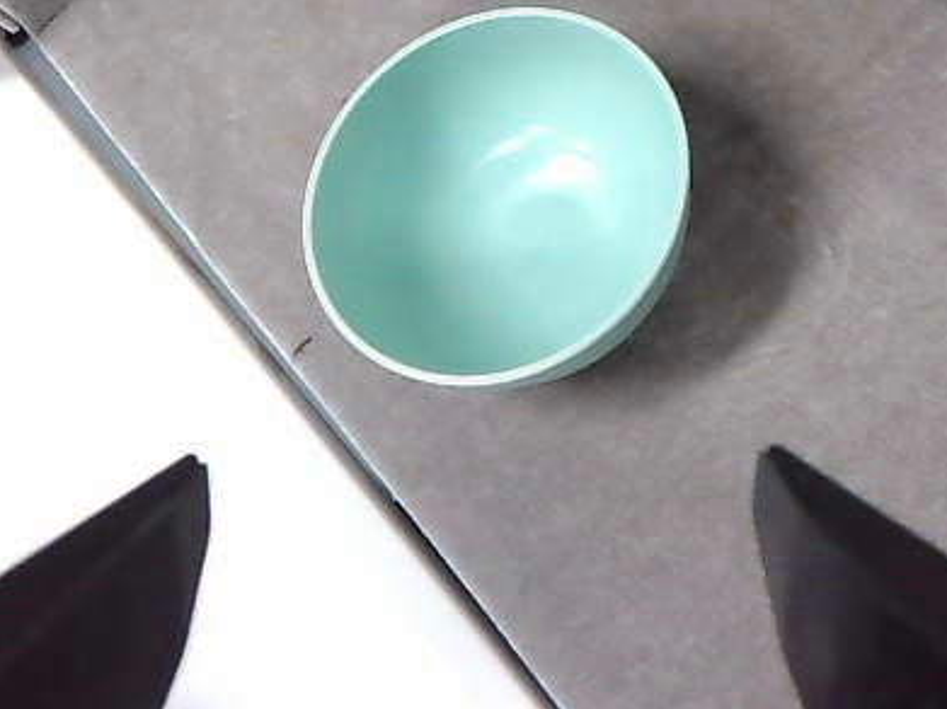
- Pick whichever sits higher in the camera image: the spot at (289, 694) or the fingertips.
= the fingertips
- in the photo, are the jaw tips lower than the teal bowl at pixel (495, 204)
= yes
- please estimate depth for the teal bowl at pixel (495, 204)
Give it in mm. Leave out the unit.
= 372
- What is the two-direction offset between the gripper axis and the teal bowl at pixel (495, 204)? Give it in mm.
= right: 5, down: 56
